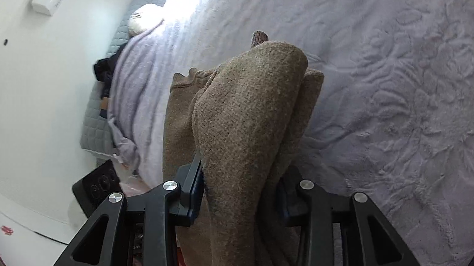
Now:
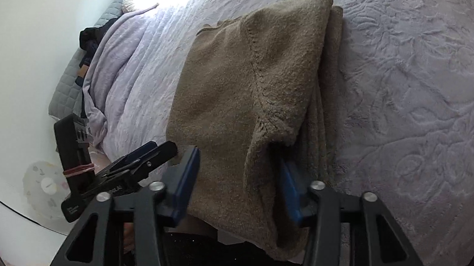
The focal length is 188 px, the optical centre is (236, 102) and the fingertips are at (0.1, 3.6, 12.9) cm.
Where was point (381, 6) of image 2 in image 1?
[417, 70]
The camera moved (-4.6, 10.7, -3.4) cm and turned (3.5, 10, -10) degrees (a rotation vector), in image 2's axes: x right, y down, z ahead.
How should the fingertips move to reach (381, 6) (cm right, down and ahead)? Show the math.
Same point in image 1: (417, 70)
Lens distortion: too large to triangulate
Depth ≈ 13.6 cm
Right of the camera ≈ 15.7 cm
Down from the camera ≈ -10.3 cm
Offset = (right, down, depth) - fingertips = (15.7, -10.3, 13.6) - (0.1, 3.6, 12.9) = (15.6, -13.9, 0.7) cm
Between the fingers? no
